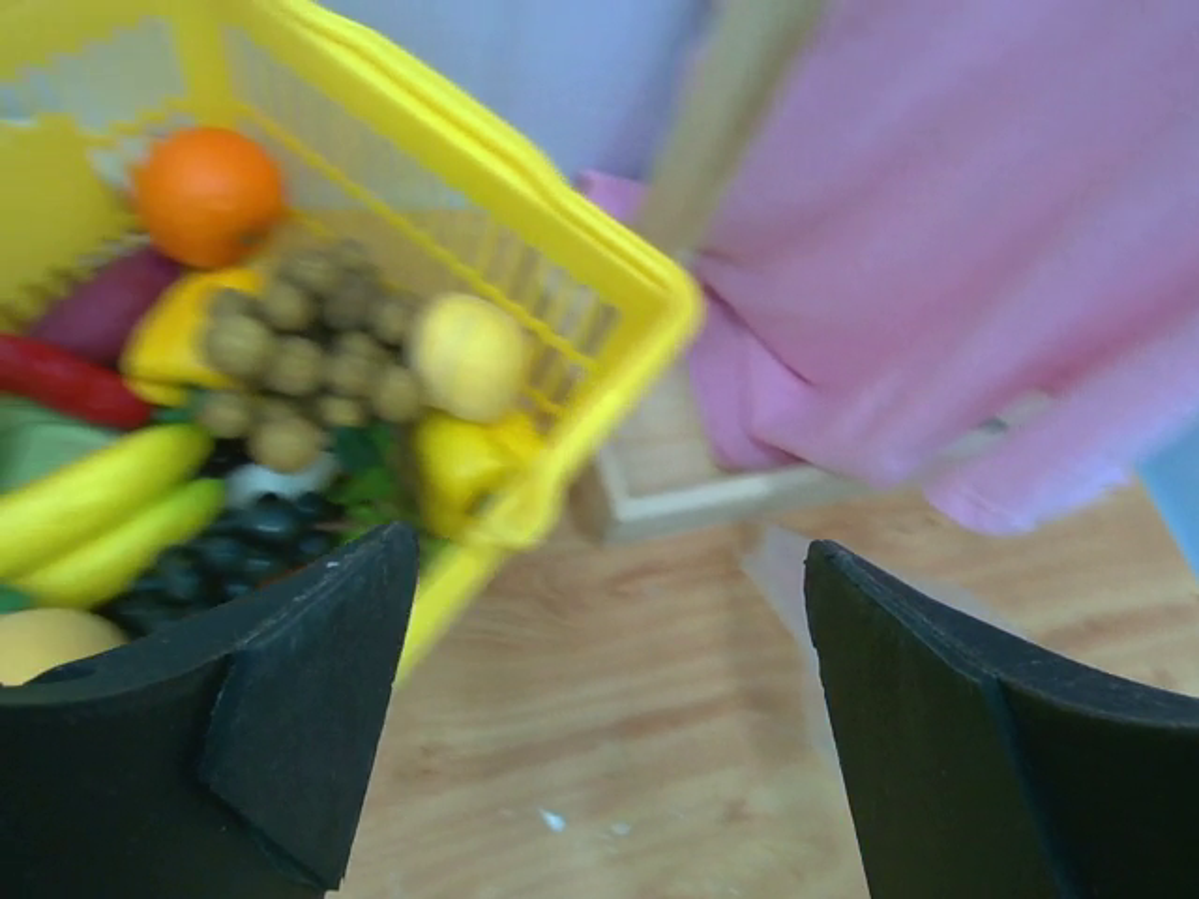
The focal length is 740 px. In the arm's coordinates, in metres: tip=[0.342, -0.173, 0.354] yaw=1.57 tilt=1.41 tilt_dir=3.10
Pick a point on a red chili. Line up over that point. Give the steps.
Red chili: pixel (44, 373)
Spot straight below the gripper: (463, 764)
Gap right in the image ≈ -0.233 m
Gap up in the image ≈ 0.149 m
Image right, in the arm's axes = (cos(yaw), sin(yaw)) = (cos(1.57), sin(1.57)) = (0.001, 1.000)
Image up, in the arm's axes = (-sin(yaw), cos(yaw)) = (-1.000, 0.001)
Move = gap right · image right + gap up · image up = -0.233 · (0.001, 1.000) + 0.149 · (-1.000, 0.001) = (-0.149, -0.233) m
Target = tip + move = (0.342, -0.173) + (-0.149, -0.233) = (0.193, -0.406) m
Distance to move = √((-0.149)² + (-0.233)²) = 0.277 m
Lined up before moving (within 0.02 m)? 0.277 ≥ 0.02, so no
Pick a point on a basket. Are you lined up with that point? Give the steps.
Basket: pixel (398, 163)
Spot straight below the gripper: (463, 764)
Gap right in the image ≈ -0.081 m
Gap up in the image ≈ 0.246 m
Image right, in the arm's axes = (cos(yaw), sin(yaw)) = (cos(1.57), sin(1.57)) = (0.001, 1.000)
Image up, in the arm's axes = (-sin(yaw), cos(yaw)) = (-1.000, 0.001)
Move = gap right · image right + gap up · image up = -0.081 · (0.001, 1.000) + 0.246 · (-1.000, 0.001) = (-0.246, -0.081) m
Target = tip + move = (0.342, -0.173) + (-0.246, -0.081) = (0.096, -0.254) m
Distance to move = √((-0.246)² + (-0.081)²) = 0.259 m
Lined up (within 0.02 m)? 0.259 ≥ 0.02, so no
